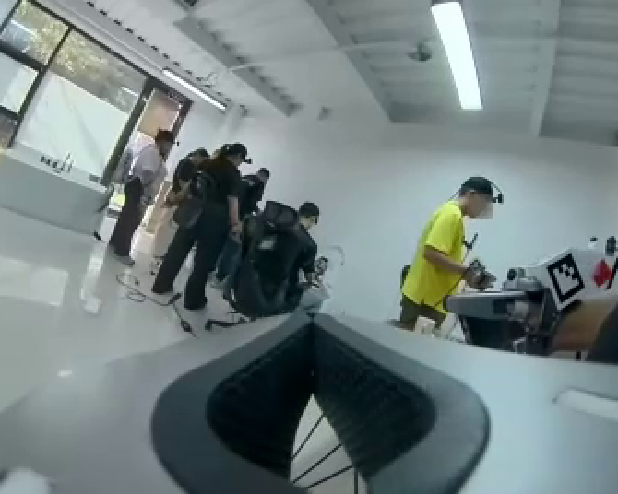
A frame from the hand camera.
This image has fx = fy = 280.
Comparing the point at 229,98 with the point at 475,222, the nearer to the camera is the point at 475,222.
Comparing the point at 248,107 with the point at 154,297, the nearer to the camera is the point at 154,297.
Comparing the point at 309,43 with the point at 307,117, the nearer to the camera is the point at 309,43.
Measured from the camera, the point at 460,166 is 2.66 m away.
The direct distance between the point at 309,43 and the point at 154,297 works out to 2.95 m.
